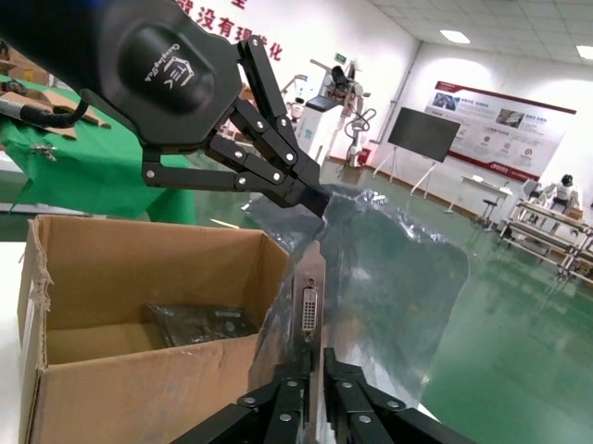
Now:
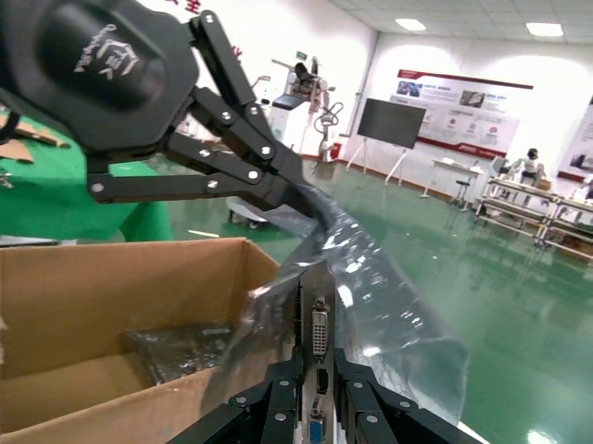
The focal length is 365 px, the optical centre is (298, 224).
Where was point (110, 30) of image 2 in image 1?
[175, 49]
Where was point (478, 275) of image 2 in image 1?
[495, 297]
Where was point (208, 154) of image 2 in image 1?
[241, 155]
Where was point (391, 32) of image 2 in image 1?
[434, 43]
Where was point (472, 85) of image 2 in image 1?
[511, 104]
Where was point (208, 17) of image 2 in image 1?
[254, 41]
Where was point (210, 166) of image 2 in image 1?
[242, 166]
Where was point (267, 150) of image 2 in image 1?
[290, 157]
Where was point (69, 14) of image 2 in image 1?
[147, 35]
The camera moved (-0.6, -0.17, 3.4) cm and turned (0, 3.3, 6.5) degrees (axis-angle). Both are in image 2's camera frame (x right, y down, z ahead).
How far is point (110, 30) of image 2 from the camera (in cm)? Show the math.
Match in image 1: (175, 49)
Lens distortion: small
Corrected for the turn = (175, 49) rotated by (0, -3.3, -6.5) degrees = (131, 62)
Disparity in y = 62 - 30 = 32 px
Pixels from centre = 62 - 224 = -162 px
Depth = (focal length * move down - pixels from centre * move ahead) / disparity = (365 * (-0.17) - (-162) * 3.4) / 32 = (-62.05 - (-550.8)) / 32 = 488.75 / 32 = 15.3 cm
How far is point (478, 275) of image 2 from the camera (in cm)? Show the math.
Match in image 1: (495, 297)
Lens distortion: small
Corrected for the turn = (495, 297) rotated by (0, -3.3, -6.5) degrees = (475, 274)
Disparity in x = 475 - 478 = -3 px, too small to triangulate
Estimated depth ≈ 345.0 cm
